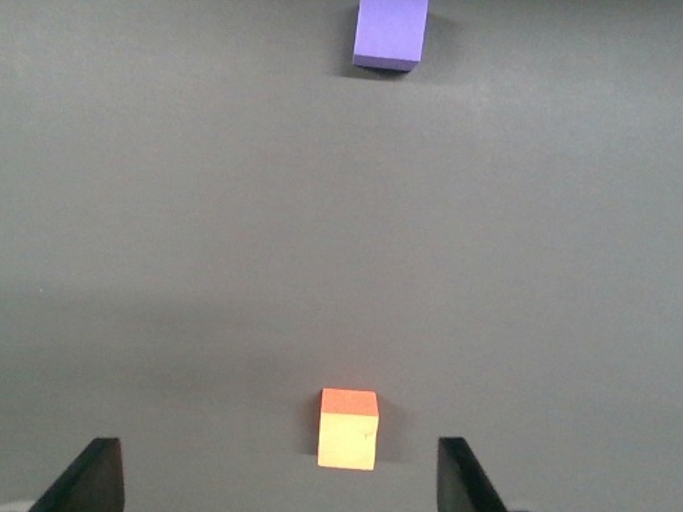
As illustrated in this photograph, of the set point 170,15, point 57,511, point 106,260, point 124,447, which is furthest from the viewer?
point 124,447

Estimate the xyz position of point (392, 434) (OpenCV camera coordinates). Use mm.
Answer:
(58, 208, 625)

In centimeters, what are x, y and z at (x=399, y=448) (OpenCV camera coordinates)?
(6.7, 22.6, 62.8)

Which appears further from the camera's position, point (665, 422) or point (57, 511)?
point (665, 422)

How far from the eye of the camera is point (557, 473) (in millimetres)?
633

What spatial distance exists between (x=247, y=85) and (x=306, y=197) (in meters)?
0.13

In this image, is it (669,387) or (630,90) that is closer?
(630,90)

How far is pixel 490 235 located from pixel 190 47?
0.37 meters

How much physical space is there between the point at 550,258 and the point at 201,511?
506mm

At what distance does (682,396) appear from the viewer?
0.62m

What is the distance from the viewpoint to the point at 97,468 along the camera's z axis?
0.428 ft

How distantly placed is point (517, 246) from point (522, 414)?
19.4cm

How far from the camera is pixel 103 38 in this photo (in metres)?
0.55

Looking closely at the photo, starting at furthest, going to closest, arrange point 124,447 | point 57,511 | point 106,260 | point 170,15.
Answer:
1. point 124,447
2. point 106,260
3. point 170,15
4. point 57,511

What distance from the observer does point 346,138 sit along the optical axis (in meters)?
0.57

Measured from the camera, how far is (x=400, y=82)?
22.00 inches

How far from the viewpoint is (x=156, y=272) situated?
23.30 inches

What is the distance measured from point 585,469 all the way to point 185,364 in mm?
479

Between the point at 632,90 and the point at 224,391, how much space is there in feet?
1.77

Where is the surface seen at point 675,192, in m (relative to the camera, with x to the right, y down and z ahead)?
(0.345, -0.066, 0.579)

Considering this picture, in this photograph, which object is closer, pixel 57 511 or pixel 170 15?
pixel 57 511

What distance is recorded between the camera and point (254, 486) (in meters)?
0.64

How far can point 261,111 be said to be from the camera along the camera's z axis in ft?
1.85
